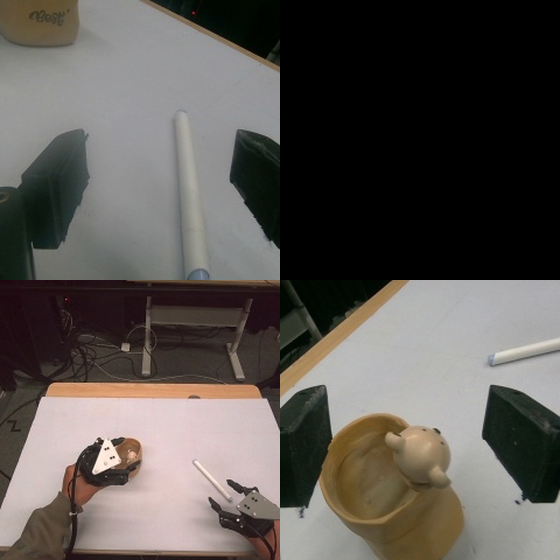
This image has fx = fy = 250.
Out of the point at <525, 330> and the cup @ <392, 490>, the one further from the camera is the point at <525, 330>.
Depth comparison of the point at <447, 480> and the point at <280, 324>: the farther is the point at <280, 324>.
Looking through the camera, the point at <555, 450> is about 7.9 cm away.
In camera coordinates, the point at <398, 379> has a depth of 31.6 cm.
The range from the camera to the point at <286, 500> is 7.6 cm.
A straight line from the point at <555, 450> to the cup @ <392, 490> would be 11.1 cm long.
The camera sees the point at <464, 536> at a depth of 18.2 cm.
